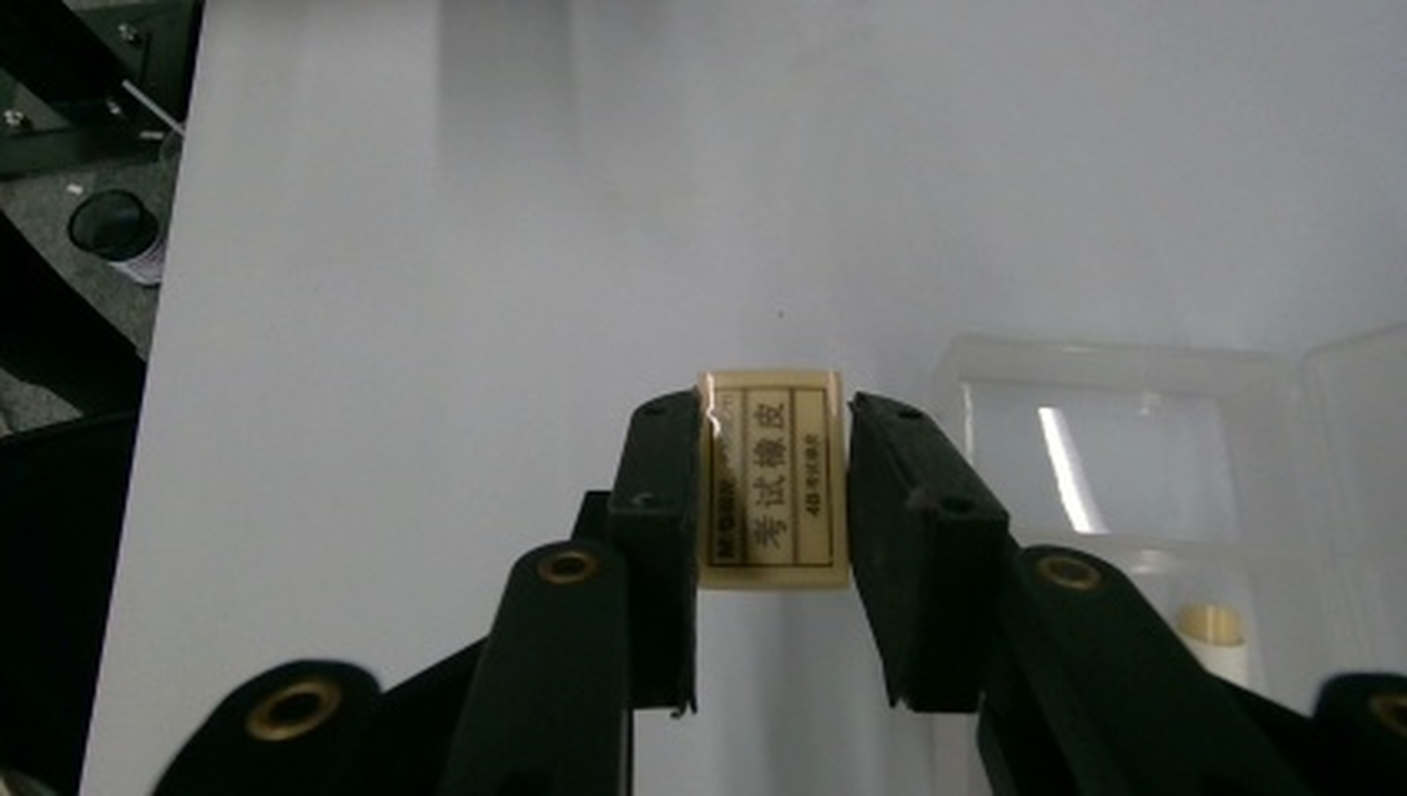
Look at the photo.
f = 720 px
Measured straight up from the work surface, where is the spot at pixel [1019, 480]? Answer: 0 mm
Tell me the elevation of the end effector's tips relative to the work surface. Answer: 56 mm
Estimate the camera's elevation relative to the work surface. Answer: 164 mm
